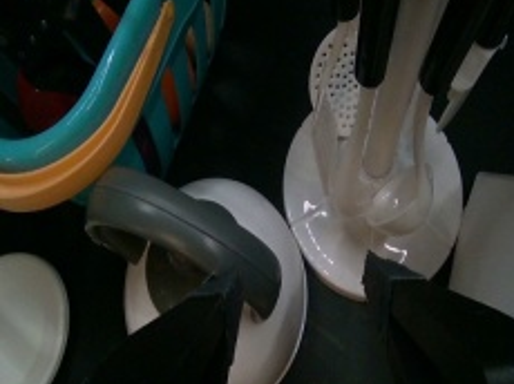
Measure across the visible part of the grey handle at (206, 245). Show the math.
Real size: about 9.3 cm
Opposite edges: (90, 199), (281, 276)
Apparent size = sqrt((281 - 90)^2 + (276 - 199)^2) = 206 px
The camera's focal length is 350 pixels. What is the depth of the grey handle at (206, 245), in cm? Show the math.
Distance = focal length * real size / apparent size = 350 * 9.3 / 206 = 15.8 cm
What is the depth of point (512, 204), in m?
0.181
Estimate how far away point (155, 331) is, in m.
0.093
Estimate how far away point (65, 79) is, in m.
0.282
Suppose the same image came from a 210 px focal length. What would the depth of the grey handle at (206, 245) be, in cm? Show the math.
Distance = focal length * real size / apparent size = 210 * 9.3 / 206 = 9.5 cm
